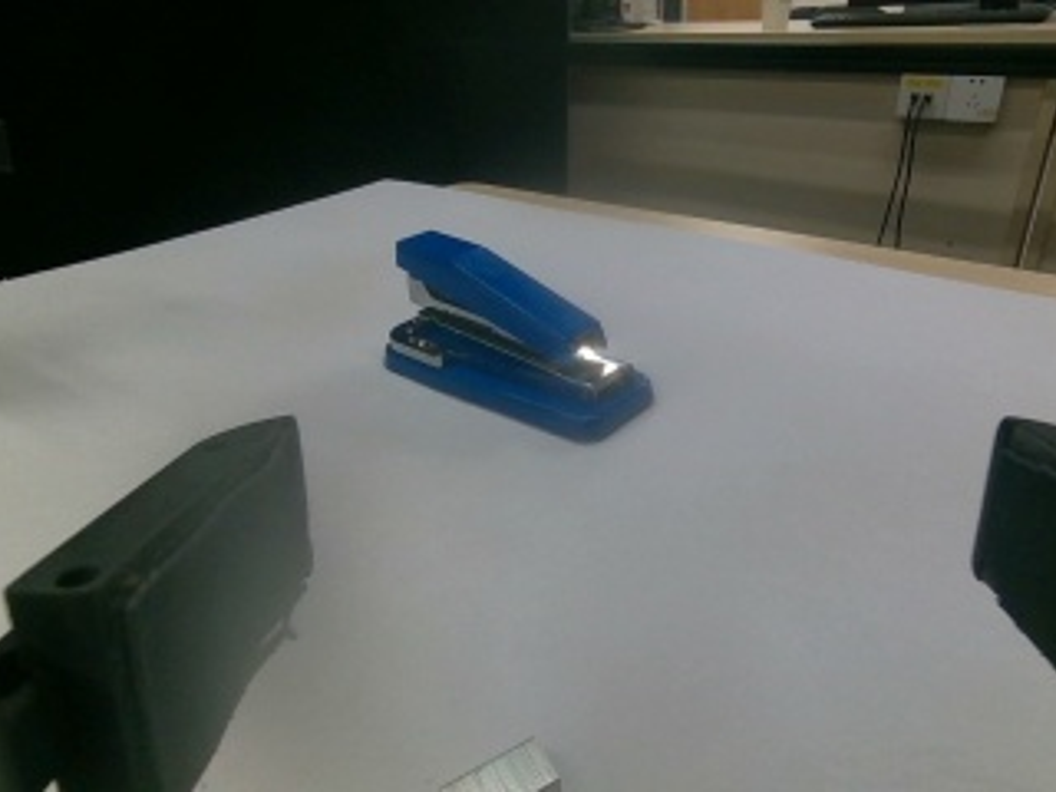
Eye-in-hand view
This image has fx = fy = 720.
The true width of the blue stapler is 57 mm.
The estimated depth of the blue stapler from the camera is 316 mm.
